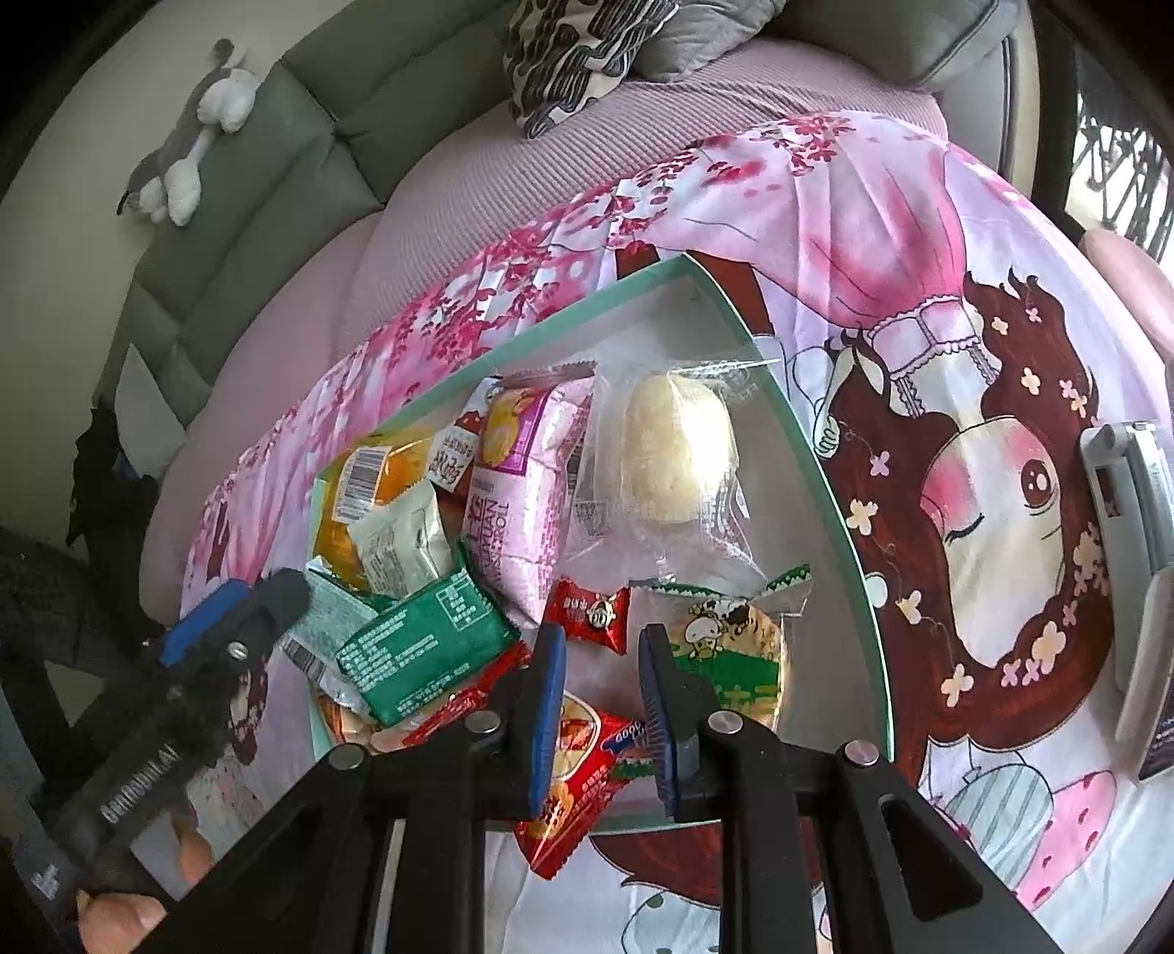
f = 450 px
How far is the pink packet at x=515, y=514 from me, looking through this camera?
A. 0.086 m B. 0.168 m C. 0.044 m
B.
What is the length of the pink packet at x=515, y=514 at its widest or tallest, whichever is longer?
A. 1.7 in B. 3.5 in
B.
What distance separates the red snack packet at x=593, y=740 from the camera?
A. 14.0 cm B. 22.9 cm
A.
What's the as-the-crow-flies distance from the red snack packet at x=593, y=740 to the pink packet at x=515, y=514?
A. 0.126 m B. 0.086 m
B.
